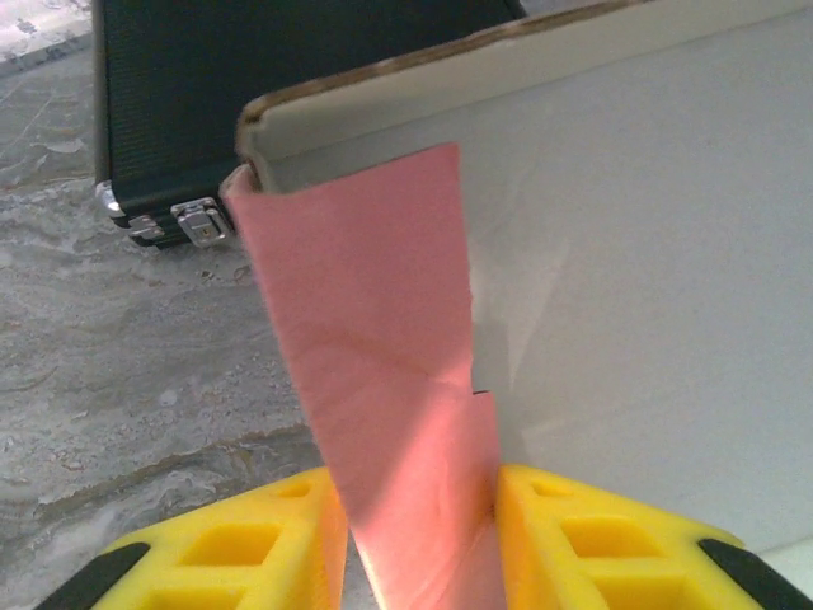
Q1. How far in front of the tool tip does the black case at pixel [182, 66] sit along the gripper's pointing direction, ignoring sideways offset? Give it in millimetres.
A1. 292 mm

Q2. The black case at pixel [182, 66]: lateral and vertical shift needed to align the TCP? Give it in millimetres.
A2. 157 mm left, then 74 mm up

